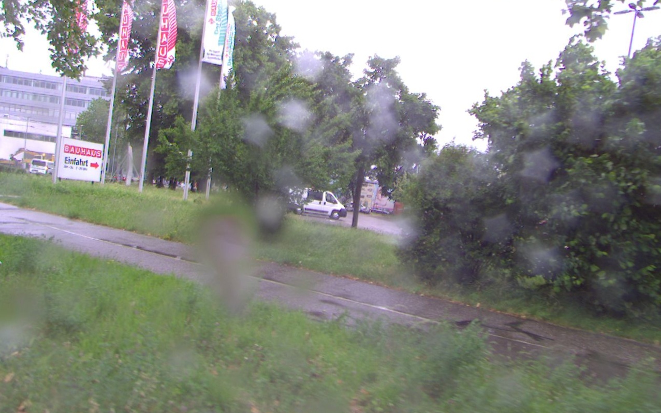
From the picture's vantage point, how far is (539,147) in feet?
31.1

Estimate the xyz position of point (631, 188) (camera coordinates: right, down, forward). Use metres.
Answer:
(4.57, -0.26, 7.78)

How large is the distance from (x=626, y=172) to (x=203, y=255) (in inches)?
321

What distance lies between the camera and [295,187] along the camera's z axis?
14.0 meters

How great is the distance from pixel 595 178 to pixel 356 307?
427cm

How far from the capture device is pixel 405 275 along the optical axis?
36.4 feet

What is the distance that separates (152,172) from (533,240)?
48.4m

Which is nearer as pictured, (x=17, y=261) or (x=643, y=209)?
(x=17, y=261)

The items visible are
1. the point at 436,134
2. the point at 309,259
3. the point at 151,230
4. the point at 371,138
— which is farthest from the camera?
the point at 371,138

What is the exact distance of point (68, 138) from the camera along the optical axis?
2595 cm

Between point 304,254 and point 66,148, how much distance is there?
19.2 metres

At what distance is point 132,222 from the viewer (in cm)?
1469

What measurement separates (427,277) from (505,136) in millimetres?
3186

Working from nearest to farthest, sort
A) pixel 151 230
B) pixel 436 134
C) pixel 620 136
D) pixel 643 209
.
1. pixel 643 209
2. pixel 620 136
3. pixel 151 230
4. pixel 436 134

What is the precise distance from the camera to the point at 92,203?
17939 millimetres

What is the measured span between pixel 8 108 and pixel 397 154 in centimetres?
1454

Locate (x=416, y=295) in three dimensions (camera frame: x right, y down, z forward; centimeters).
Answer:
(155, 155, 921)

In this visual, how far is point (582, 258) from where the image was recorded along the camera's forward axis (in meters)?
8.40

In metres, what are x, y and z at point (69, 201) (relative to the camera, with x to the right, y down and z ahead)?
(-9.32, -0.17, 18.24)

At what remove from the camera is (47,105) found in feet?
28.1

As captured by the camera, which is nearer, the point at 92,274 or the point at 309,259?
the point at 92,274

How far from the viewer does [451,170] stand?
35.4 ft

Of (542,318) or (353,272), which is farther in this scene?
(353,272)
